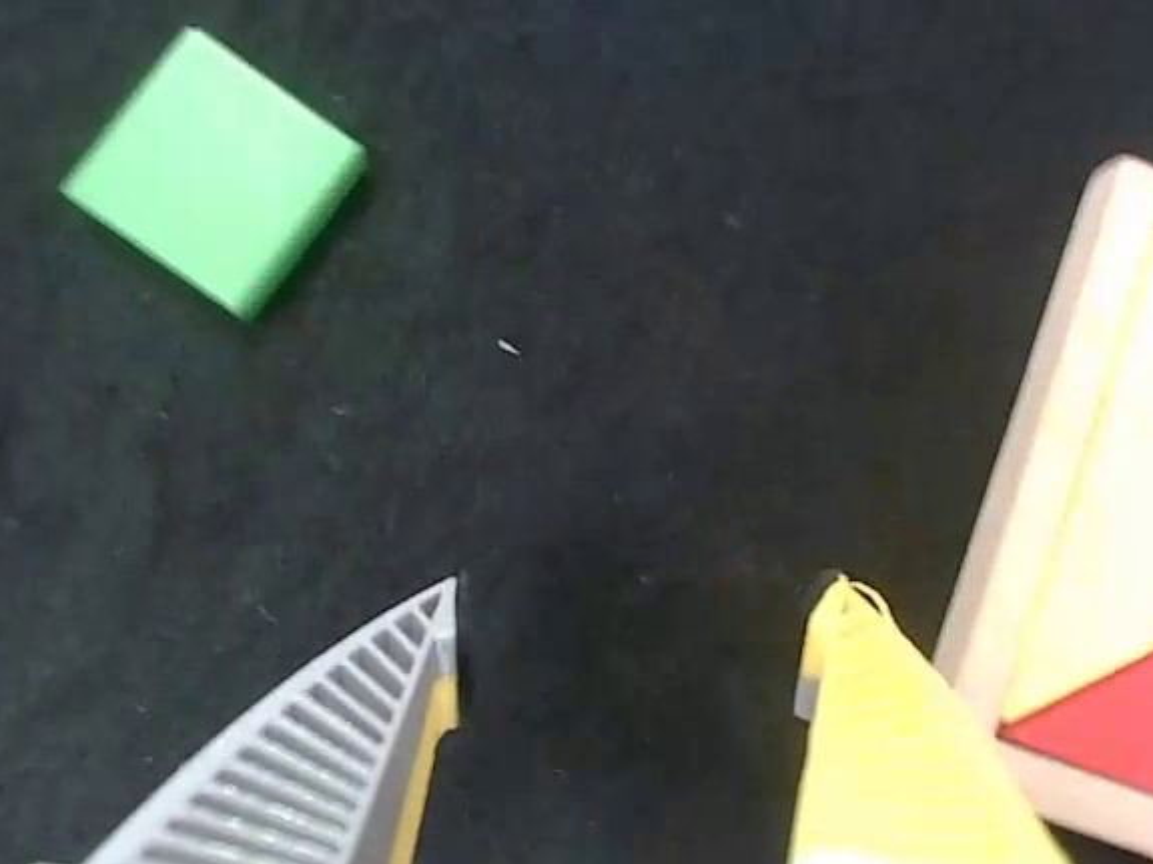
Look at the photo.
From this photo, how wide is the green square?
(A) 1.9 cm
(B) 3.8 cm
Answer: B
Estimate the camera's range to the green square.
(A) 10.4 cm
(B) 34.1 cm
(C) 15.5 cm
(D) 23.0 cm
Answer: C
